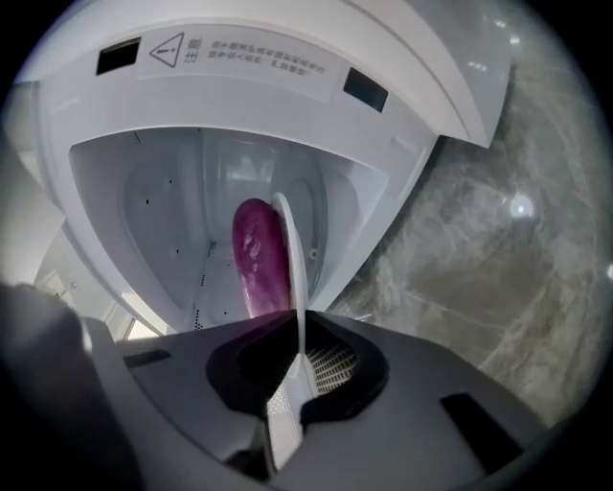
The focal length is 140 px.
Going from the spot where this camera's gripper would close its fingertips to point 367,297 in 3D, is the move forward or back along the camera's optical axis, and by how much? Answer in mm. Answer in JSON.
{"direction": "forward", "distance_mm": 46}

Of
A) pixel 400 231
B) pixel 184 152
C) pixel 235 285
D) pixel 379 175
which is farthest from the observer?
pixel 235 285

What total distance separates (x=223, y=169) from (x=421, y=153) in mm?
321

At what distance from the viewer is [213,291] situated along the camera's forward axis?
263 mm

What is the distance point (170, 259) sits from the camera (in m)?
0.186

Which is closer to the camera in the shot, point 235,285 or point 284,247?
point 284,247

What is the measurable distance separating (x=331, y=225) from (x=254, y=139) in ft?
0.775

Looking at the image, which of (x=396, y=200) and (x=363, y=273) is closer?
(x=396, y=200)

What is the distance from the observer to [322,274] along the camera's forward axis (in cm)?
15.1

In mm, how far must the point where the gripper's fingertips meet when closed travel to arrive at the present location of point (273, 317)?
24

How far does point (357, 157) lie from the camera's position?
0.070 meters

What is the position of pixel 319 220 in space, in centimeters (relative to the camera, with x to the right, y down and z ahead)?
(1.5, -2.4, 15.2)

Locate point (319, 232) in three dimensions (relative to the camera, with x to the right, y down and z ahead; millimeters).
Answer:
(15, -11, 152)

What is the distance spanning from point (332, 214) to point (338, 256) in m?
0.040

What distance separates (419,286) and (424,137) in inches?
4.31

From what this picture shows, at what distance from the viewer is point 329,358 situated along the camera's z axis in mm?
76

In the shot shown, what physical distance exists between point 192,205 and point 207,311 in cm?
20.9

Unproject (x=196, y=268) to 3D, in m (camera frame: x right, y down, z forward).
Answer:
(-0.228, 0.055, 0.262)

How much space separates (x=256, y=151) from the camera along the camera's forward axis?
0.249 m

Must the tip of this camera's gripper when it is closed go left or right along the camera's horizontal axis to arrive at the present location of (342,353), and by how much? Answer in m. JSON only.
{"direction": "right", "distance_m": 0.027}

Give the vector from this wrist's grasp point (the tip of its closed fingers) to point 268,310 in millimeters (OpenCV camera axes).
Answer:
(-25, 5, 10)

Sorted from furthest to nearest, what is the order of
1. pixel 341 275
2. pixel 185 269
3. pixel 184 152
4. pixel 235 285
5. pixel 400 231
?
pixel 235 285, pixel 185 269, pixel 184 152, pixel 341 275, pixel 400 231

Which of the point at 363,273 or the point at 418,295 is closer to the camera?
the point at 418,295

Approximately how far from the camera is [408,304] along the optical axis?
0.107 metres

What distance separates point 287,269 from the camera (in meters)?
0.117

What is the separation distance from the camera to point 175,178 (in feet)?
0.599

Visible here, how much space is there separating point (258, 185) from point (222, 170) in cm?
8.2
